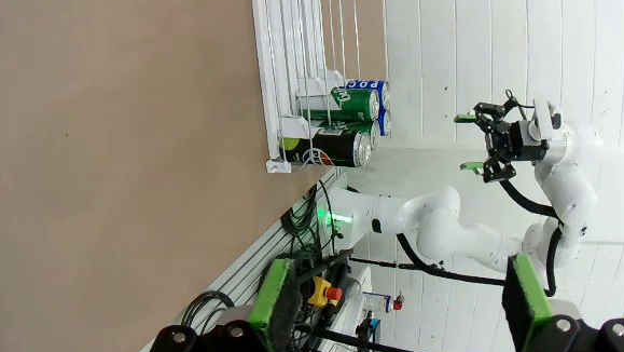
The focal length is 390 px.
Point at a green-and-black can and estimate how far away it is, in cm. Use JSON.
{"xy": [350, 105], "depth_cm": 62.3}
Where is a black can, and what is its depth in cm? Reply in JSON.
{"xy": [341, 148], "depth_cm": 56.2}
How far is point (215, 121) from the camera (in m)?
0.478
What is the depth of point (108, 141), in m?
0.327
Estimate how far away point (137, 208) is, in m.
0.363
